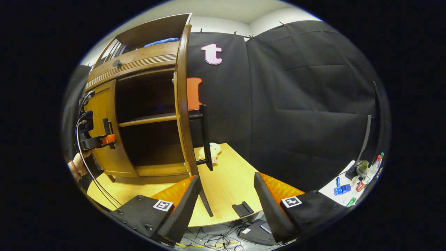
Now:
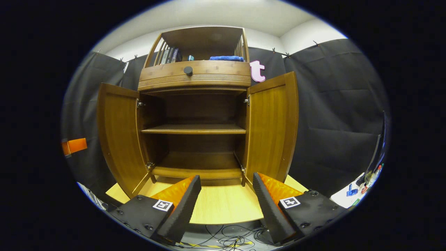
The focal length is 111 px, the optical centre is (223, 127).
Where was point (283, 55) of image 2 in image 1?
[245, 38]
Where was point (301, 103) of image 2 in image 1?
[265, 83]
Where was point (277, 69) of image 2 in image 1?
[237, 51]
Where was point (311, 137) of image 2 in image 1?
[279, 120]
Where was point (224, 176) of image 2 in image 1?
[168, 173]
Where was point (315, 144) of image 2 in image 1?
[285, 128]
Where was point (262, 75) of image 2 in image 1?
[219, 58]
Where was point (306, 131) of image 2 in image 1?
[272, 113]
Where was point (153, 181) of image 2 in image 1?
[113, 182]
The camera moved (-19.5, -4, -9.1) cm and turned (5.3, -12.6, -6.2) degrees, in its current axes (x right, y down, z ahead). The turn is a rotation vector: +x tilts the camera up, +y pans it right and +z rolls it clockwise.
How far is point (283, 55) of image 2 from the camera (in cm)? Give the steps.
Match in image 1: (245, 38)
Lens distortion: too large to triangulate
Depth ≈ 104.6 cm
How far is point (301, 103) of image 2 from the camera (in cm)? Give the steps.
Match in image 1: (265, 83)
Lens distortion: too large to triangulate
Depth ≈ 91.9 cm
